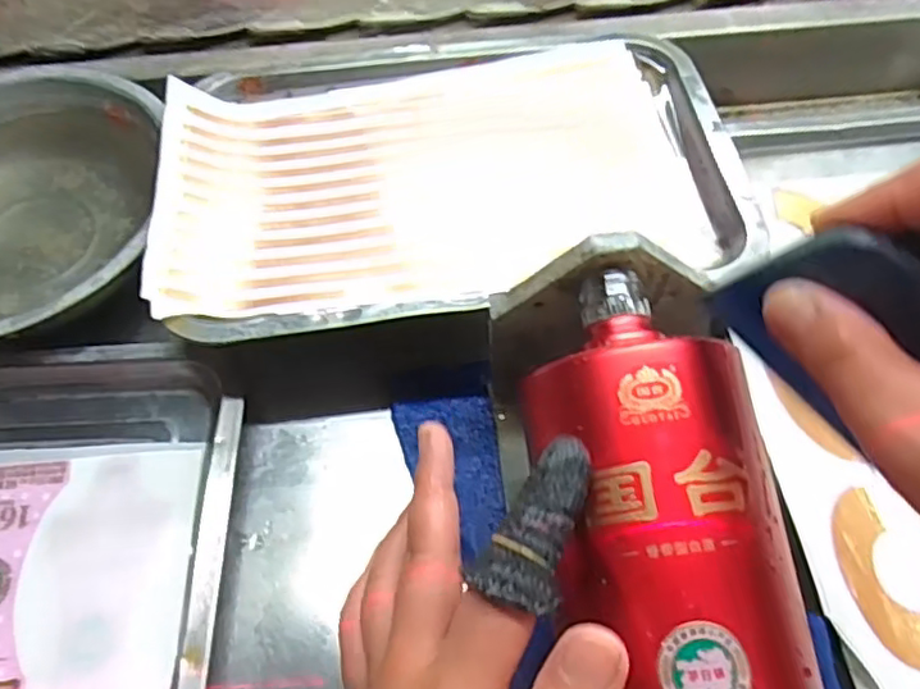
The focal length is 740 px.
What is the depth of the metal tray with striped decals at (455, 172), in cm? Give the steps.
Endpoints: (142, 258), (748, 176)
Physical span ≈ 34.1 cm
Span in the image = sqrt((748 - 142)^2 + (258 - 176)^2) = 612 px
Depth = focal length * physical span / span in the image = 740 * 34.1 / 612 = 41.2 cm
